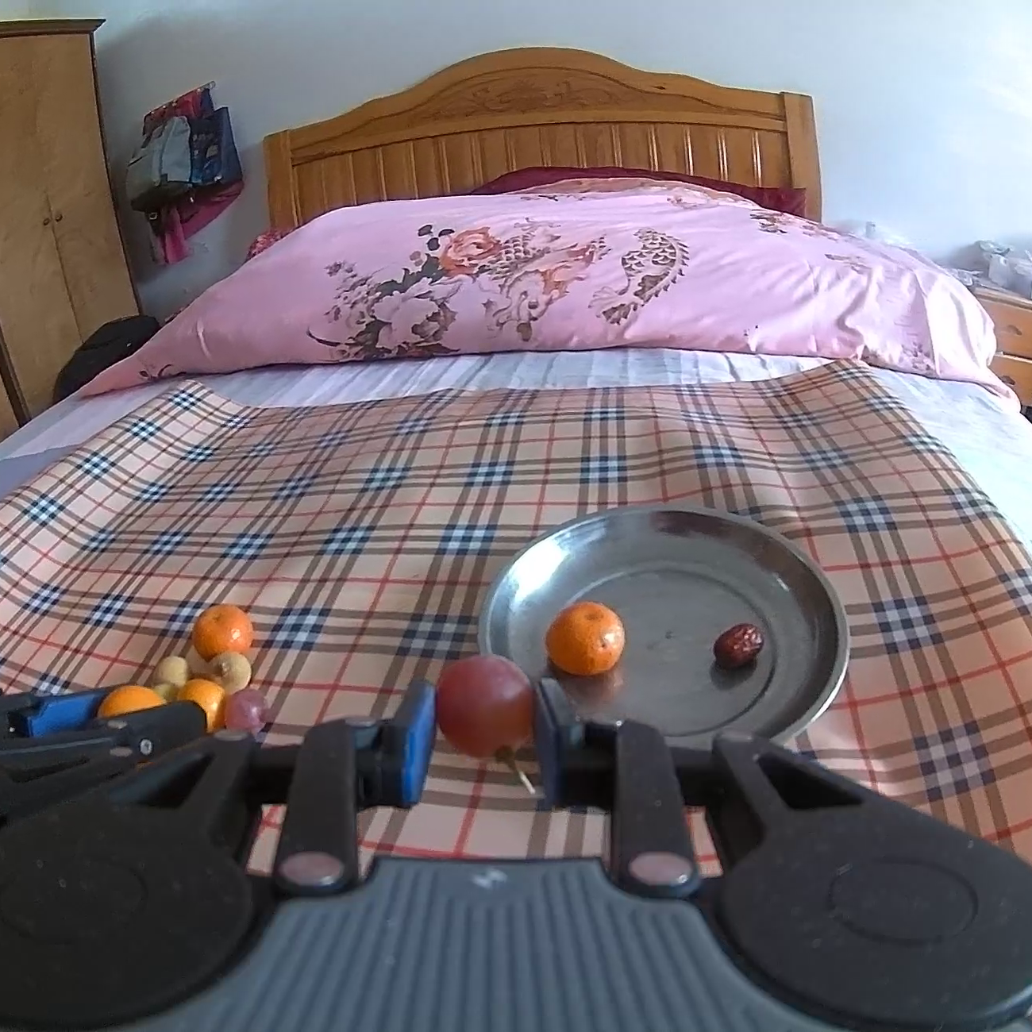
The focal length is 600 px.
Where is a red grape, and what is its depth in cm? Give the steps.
Location: (484, 703)
Endpoints: (485, 655), (485, 757)
Size in the image = 757 - 655 = 102 px
Physical size ~ 2.4 cm
Distance from the camera = focal length * physical size / size in the image = 600 * 2.4 / 102 = 14.1 cm
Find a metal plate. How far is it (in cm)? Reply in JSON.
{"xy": [683, 575], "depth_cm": 38.0}
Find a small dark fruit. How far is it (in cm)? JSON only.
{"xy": [740, 643], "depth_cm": 30.4}
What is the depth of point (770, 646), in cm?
31.7
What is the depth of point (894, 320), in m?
0.761
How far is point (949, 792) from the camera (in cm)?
20.9
